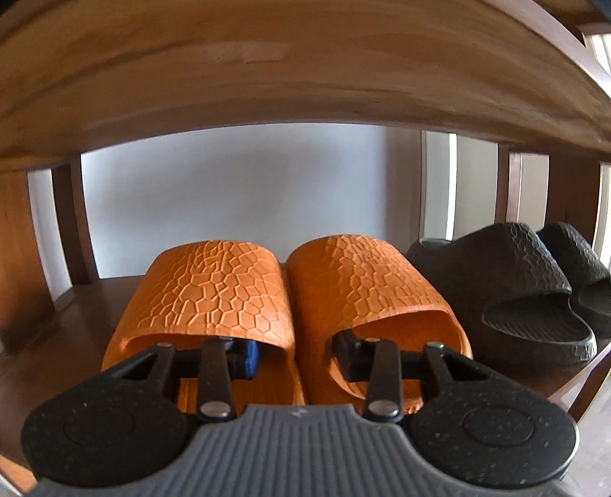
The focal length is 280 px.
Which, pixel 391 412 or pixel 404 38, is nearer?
pixel 391 412

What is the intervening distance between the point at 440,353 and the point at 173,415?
0.078m

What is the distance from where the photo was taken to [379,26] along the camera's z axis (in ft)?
0.378

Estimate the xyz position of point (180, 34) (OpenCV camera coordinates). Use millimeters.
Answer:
(-67, -124, 111)

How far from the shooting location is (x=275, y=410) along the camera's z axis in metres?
0.056

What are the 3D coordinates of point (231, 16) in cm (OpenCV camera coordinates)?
(-3.5, -12.3, 10.3)

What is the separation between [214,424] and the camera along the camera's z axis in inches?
2.01

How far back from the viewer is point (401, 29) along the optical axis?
0.115 metres

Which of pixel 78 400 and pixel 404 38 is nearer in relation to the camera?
pixel 78 400

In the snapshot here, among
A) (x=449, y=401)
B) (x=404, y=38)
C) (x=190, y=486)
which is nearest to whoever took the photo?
(x=190, y=486)

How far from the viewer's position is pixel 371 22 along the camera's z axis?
0.368 ft

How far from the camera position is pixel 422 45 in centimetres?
13.0

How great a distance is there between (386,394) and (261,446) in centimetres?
3.3

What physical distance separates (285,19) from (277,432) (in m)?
0.171

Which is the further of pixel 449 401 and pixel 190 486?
pixel 449 401

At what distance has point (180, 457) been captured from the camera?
1.60 inches

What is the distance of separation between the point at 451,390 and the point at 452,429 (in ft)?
0.045

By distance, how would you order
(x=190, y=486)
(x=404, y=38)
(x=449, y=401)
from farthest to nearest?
(x=404, y=38) > (x=449, y=401) > (x=190, y=486)

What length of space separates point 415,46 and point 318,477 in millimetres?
209

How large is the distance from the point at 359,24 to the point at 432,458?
183mm

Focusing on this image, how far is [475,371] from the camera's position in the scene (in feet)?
0.221

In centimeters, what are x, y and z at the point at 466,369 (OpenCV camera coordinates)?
(4.9, 3.3, 7.1)

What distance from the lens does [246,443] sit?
46 millimetres
